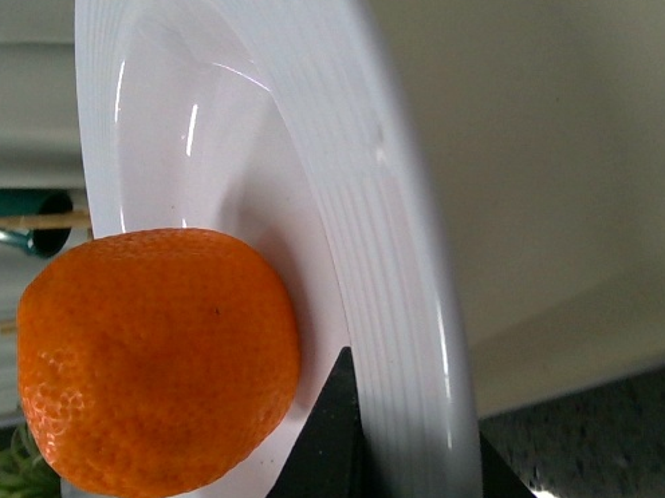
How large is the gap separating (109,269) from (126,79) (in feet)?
0.259

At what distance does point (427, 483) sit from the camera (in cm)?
6.5

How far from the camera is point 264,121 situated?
0.142 metres

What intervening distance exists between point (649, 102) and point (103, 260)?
12.2 centimetres

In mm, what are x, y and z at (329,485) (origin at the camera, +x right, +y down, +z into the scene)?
(0, 29, 66)

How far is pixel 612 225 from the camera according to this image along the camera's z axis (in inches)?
4.39

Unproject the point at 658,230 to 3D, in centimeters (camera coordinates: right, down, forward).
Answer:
(6.2, -0.3, 10.3)

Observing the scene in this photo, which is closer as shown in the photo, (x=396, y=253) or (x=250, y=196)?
(x=396, y=253)

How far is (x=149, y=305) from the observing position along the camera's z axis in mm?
122

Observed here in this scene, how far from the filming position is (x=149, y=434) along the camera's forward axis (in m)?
0.116

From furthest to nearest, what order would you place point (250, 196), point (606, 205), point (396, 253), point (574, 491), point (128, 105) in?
point (128, 105), point (250, 196), point (574, 491), point (606, 205), point (396, 253)

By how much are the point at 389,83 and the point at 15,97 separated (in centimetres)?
40.2

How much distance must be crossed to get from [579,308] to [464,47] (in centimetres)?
7.1

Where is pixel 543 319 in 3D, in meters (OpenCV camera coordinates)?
(0.051, 0.017, 0.129)

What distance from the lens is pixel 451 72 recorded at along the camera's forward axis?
0.143 m

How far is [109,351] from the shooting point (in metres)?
0.115

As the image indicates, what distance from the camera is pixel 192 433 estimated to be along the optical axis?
122 mm

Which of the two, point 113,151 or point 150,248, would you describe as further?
point 113,151

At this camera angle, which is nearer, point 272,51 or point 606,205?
point 272,51

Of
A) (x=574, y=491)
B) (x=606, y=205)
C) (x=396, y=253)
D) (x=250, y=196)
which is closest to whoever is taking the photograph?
(x=396, y=253)

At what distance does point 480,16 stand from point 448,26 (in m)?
0.010

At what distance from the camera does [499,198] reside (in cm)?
13.5

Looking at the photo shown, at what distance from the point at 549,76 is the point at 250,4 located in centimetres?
7.3
